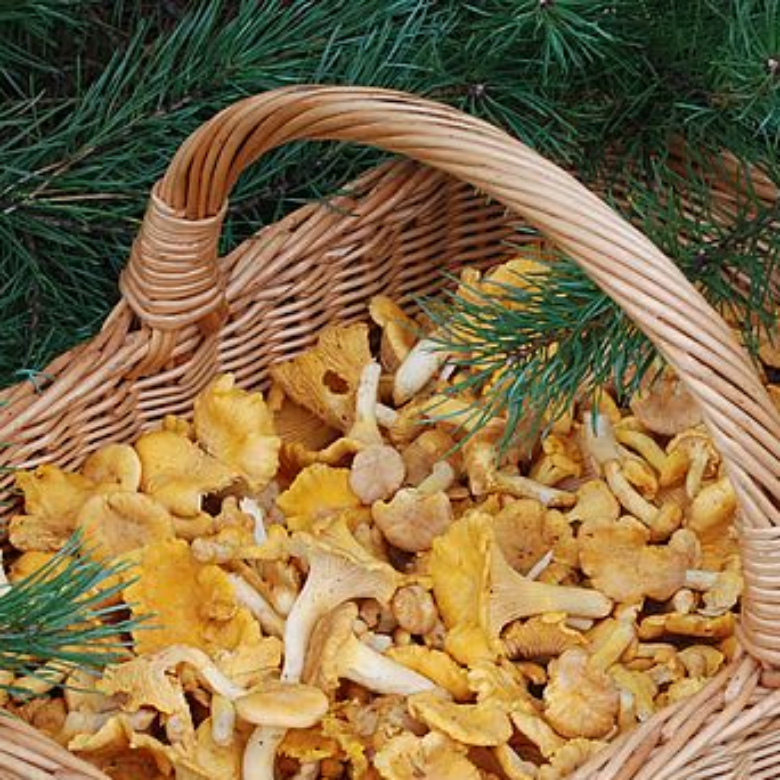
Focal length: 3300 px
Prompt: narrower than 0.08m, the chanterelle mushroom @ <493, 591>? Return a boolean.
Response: true

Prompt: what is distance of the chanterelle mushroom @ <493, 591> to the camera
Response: 114.1cm, roughly.

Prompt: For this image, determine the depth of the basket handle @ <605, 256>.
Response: I'd say 102.2cm.

